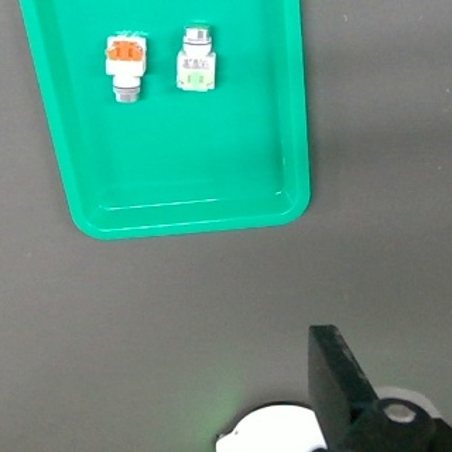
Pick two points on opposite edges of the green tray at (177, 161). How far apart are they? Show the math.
Actual size ≈ 26.4 cm
Edge pixels: (41, 91), (301, 54)
Apparent size = √((301 − 41)² + (91 − 54)²) = 263 px
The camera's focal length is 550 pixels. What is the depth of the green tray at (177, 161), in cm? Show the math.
Distance from the camera = focal length × actual size / apparent size = 550 × 26.4 / 263 = 55.2 cm
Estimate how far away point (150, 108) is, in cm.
58.8
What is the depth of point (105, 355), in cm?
71.9
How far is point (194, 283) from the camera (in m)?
0.67
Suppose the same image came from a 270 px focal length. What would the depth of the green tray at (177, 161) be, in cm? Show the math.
Distance from the camera = focal length × actual size / apparent size = 270 × 26.4 / 263 = 27.1 cm
